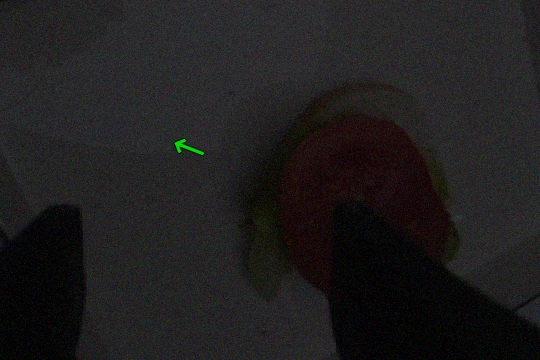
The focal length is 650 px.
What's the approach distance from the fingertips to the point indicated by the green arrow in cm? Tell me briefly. Roughly 13.5 centimeters.
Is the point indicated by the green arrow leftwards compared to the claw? Yes
